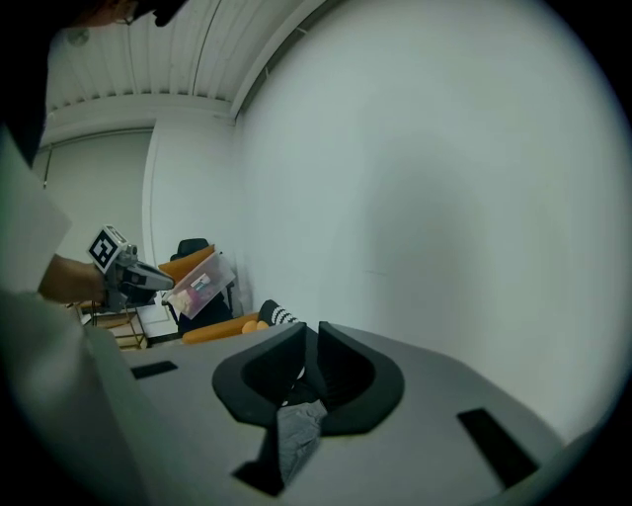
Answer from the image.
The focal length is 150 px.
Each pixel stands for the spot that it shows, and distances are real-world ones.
distance from the point at column 258, row 141 to the point at column 227, row 157 is roughly 0.79 m
Measured point to point, the point at column 283, row 305 and the point at column 270, row 304 are 0.14 m apart.
Of the point at column 227, row 157 and the point at column 283, row 305, the one farther from the camera is the point at column 227, row 157.
Along the camera's viewing axis, the point at column 258, row 141 is 1.08 m out.
The point at column 429, row 204 sits 0.32 m from the camera.
The point at column 270, row 304 lies at roughly 1.03 m from the camera.
Looking through the camera, the point at column 191, row 303 is about 0.97 m away.
The camera is separated from the point at column 259, row 187 by 1.09 m.
